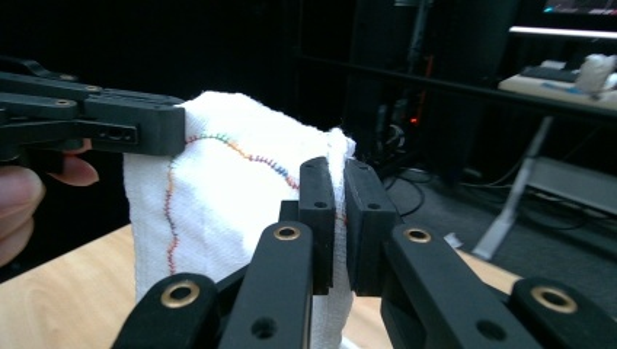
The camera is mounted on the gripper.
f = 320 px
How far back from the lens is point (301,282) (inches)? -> In camera coordinates, point (301,282) has a depth of 2.2 in.
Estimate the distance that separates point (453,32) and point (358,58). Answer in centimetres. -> The actual distance between point (453,32) and point (358,58) is close to 63.2 cm.
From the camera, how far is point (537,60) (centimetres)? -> In this image, the depth of point (537,60) is roughly 164.5 cm.
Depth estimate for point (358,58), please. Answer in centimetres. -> Point (358,58) sits 145.8 cm from the camera.
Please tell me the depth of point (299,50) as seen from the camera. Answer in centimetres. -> Point (299,50) has a depth from the camera of 144.5 cm.
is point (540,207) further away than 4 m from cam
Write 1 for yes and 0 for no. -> 0
